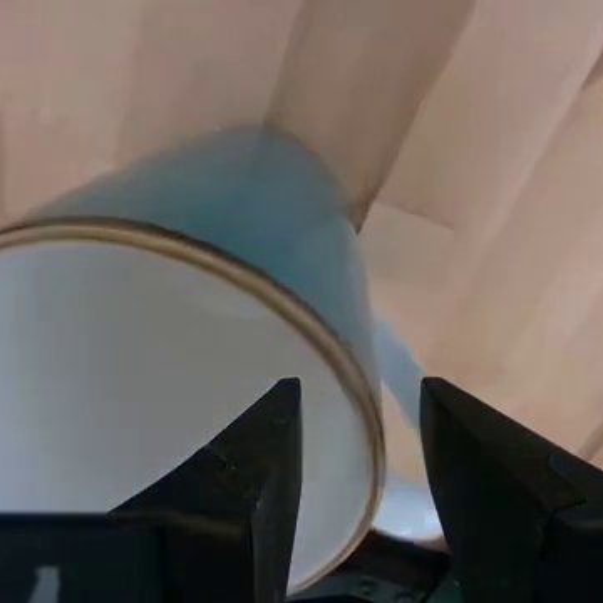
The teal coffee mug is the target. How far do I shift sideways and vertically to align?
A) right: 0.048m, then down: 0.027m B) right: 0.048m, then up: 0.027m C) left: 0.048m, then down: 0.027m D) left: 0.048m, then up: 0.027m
D

